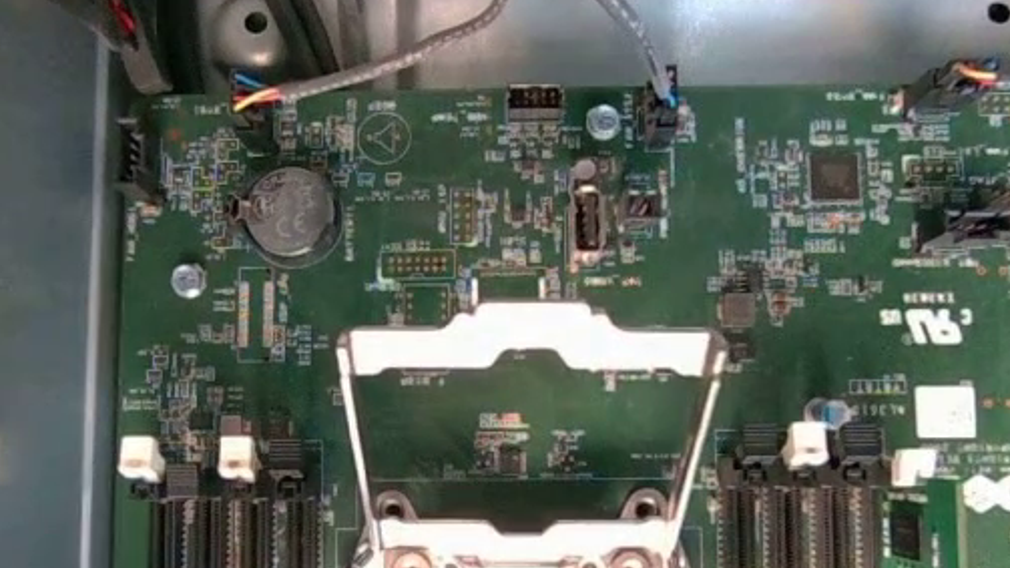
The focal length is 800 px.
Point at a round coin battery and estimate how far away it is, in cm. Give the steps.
Pixel: (288, 211)
Edges: (259, 176), (328, 254)
Span in the image = √((328 - 259)² + (254 - 176)²) = 104 px
Physical span ≈ 2.3 cm
Distance from the camera = focal length × physical span / span in the image = 800 × 2.3 / 104 = 17.7 cm
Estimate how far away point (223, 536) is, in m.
0.172
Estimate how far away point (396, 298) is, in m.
0.179
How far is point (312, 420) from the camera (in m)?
0.177
